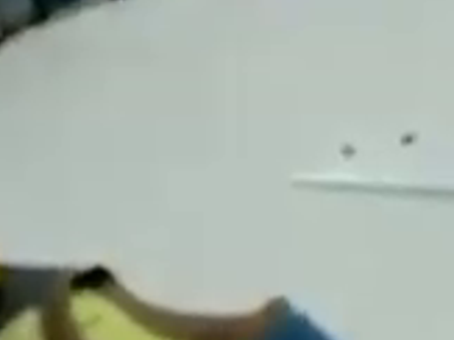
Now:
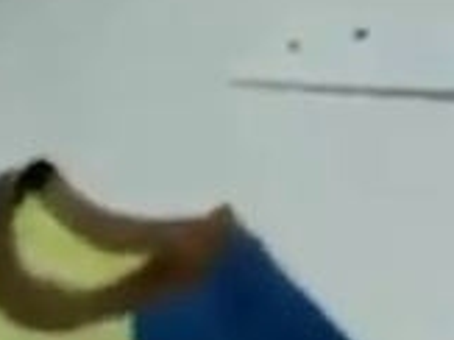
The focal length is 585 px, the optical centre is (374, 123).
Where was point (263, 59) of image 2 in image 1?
[308, 160]
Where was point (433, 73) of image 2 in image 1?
out of view
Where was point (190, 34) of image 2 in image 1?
[235, 132]
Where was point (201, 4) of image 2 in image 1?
[243, 101]
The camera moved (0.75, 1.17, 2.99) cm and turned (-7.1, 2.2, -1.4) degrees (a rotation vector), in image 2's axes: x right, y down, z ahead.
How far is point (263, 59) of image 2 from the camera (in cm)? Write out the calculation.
Same point in image 1: (308, 160)
Lens distortion: small
Corrected for the turn = (308, 160) rotated by (7.1, -2.2, 1.4) degrees = (285, 86)
Parallax in y = 86 - 59 = 27 px
Pixels from centre = 86 - 123 = -37 px
Depth = (focal length · move down - pixels from centre · move ahead) / parallax = (585 · 1.17 - (-37) · 2.99) / 27 = (684.45 - (-110.63)) / 27 = 795.08 / 27 = 29.4 cm
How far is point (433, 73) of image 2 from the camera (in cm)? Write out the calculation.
Same point in image 1: out of view, so can't triangulate
Depth ≈ 23.6 cm
